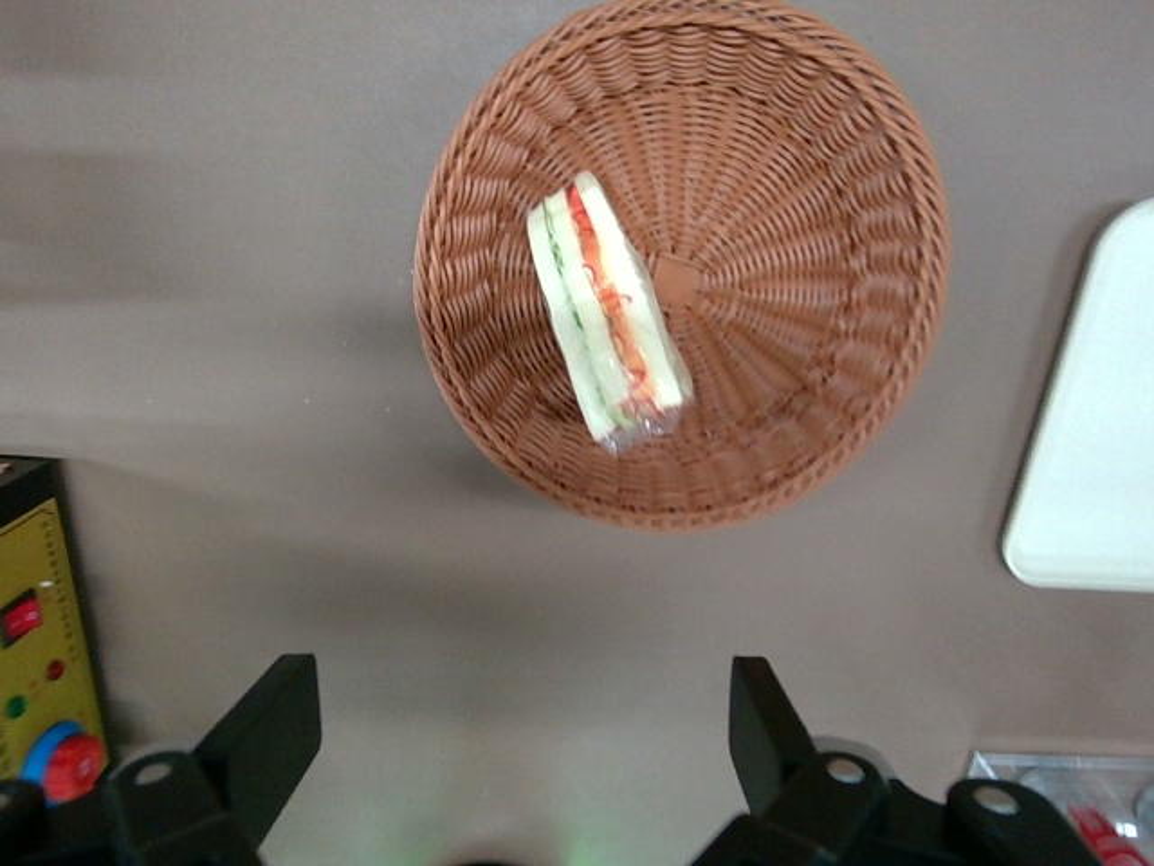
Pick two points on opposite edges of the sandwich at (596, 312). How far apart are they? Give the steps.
Actual span ≈ 5.4 cm
Opposite edges: (554, 330), (653, 290)
Span in the image = √((653 − 554)² + (330 − 290)²) = 107 px
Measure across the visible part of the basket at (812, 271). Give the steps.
Actual span ≈ 28.9 cm
Opposite edges: (413, 265), (945, 265)
Span in the image = 945 − 413 = 532 px
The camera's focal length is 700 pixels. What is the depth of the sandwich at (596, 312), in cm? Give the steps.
Distance from the camera = focal length × actual span ÷ span in the image = 700 × 5.4 ÷ 107 = 35.3 cm
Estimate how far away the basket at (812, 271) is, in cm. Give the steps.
Distance from the camera = focal length × actual span ÷ span in the image = 700 × 28.9 ÷ 532 = 38.0 cm
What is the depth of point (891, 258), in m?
0.397
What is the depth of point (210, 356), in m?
0.449
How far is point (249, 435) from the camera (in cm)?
46.8
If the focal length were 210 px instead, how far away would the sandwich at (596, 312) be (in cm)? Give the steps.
Distance from the camera = focal length × actual span ÷ span in the image = 210 × 5.4 ÷ 107 = 10.6 cm
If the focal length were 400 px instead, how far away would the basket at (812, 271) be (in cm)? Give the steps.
Distance from the camera = focal length × actual span ÷ span in the image = 400 × 28.9 ÷ 532 = 21.7 cm
